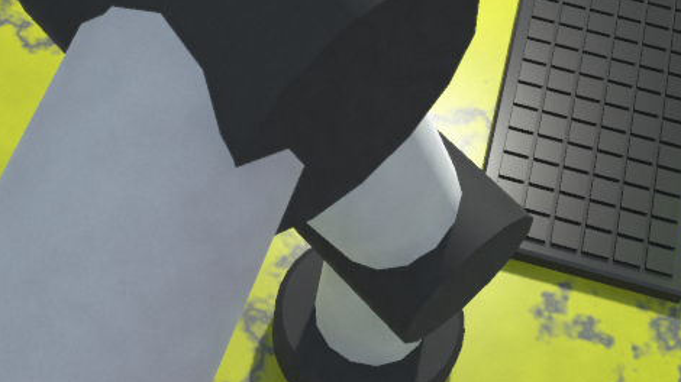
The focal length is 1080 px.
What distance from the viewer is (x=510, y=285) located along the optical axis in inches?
25.68

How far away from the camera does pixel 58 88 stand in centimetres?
23.5

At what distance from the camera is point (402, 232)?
0.409 meters

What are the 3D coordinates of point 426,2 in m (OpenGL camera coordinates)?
(0.019, 0.041, -0.236)

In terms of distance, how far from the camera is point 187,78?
226mm

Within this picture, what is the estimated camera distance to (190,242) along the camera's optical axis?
218 millimetres

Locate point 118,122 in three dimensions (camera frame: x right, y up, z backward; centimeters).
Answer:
(-4.6, 1.4, -22.1)

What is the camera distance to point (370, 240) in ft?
1.335

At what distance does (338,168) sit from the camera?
0.270 m

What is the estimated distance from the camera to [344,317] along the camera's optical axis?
1.784 feet

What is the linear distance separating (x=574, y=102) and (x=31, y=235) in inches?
21.42
